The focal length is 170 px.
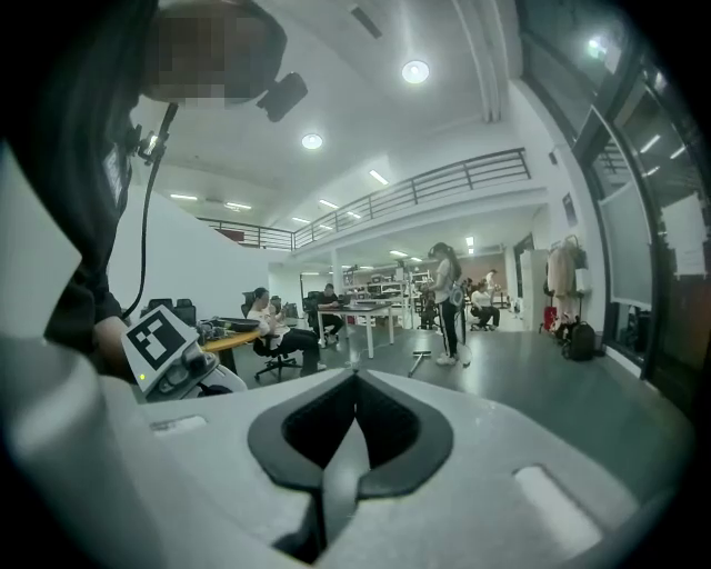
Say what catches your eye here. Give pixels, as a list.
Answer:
- thin pale strip [333,478]

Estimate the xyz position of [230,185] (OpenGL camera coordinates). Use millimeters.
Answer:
(-4671, 3723, -4785)

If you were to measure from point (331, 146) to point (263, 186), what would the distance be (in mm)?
3148

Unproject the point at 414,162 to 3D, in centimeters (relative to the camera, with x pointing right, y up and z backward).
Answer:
(143.6, 304.4, -349.4)

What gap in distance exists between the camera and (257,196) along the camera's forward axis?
582.1cm

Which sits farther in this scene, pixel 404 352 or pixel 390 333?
pixel 390 333

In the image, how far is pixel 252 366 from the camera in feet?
7.107

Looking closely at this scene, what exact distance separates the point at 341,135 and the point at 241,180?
392.2 centimetres

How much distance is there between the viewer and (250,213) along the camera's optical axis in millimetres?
7114

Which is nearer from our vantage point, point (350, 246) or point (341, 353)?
point (341, 353)

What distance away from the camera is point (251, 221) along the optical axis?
7.546m

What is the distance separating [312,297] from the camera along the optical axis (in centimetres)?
341.8

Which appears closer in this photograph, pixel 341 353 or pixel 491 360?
pixel 491 360

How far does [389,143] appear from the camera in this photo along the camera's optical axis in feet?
12.351

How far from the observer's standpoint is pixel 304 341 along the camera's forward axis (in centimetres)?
193.2

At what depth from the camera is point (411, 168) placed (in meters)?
3.578

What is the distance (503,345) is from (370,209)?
4.124 m

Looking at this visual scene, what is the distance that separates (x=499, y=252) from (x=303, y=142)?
7.469m
